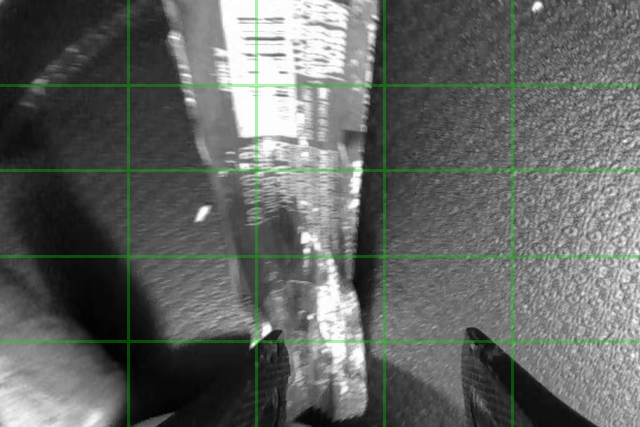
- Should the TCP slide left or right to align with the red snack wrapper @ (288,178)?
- left
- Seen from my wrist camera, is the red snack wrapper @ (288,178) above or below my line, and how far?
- up: 37 mm
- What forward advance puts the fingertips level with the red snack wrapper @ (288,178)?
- 23 mm
